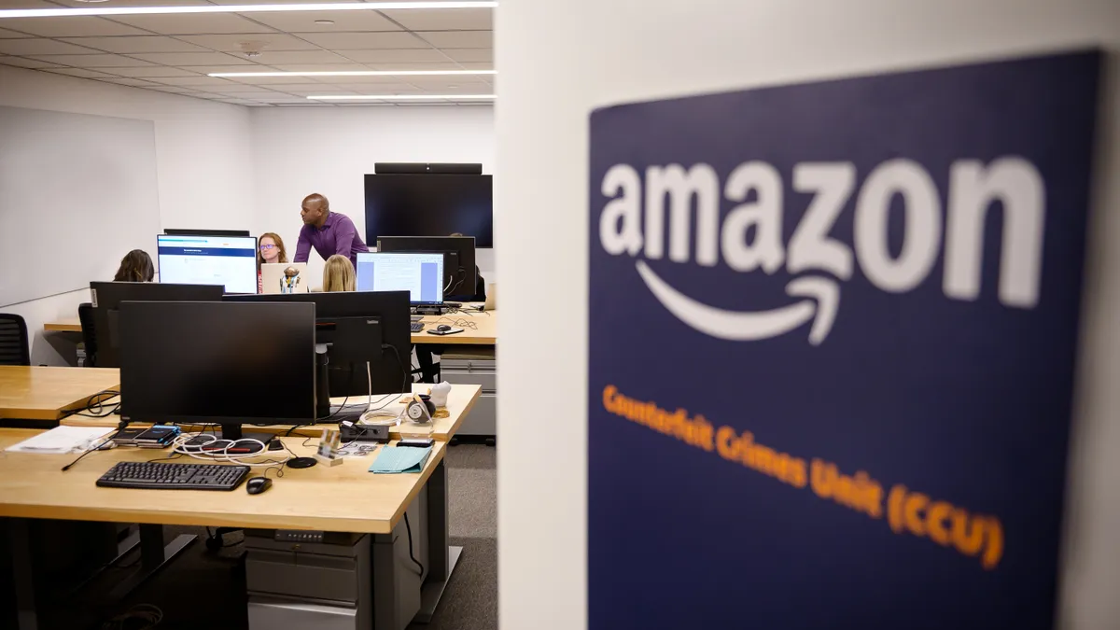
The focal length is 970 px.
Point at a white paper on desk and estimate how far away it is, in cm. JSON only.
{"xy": [62, 441], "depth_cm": 297.1}
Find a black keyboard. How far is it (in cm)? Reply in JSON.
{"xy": [174, 475], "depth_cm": 266.0}
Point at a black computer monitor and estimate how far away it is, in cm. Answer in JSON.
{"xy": [218, 362], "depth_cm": 281.3}
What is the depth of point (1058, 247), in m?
1.127
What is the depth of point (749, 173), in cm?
130.8
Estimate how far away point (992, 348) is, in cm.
116.3
